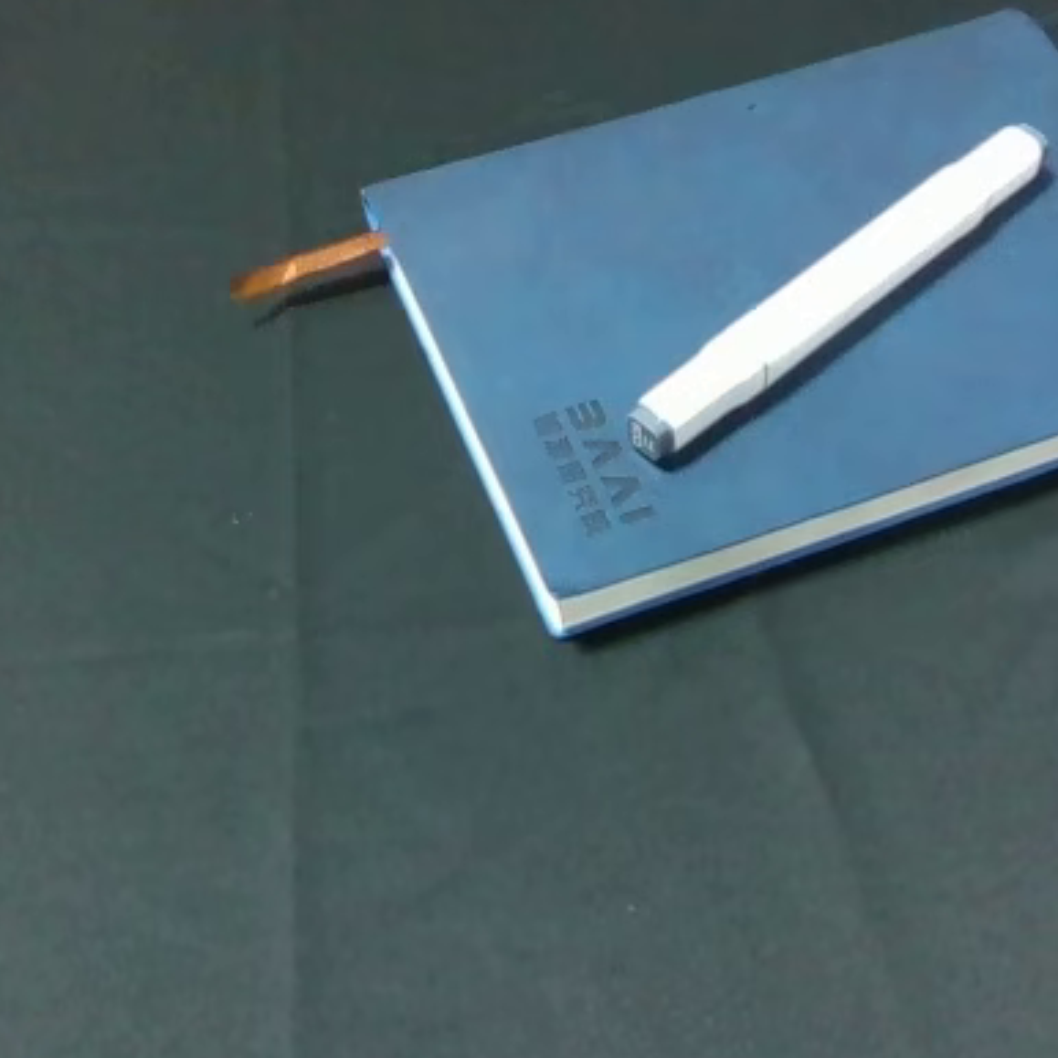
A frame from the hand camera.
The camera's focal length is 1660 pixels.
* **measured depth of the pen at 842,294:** 0.423 m
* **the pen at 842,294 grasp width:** 0.018 m
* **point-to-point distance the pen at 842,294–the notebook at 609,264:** 0.064 m
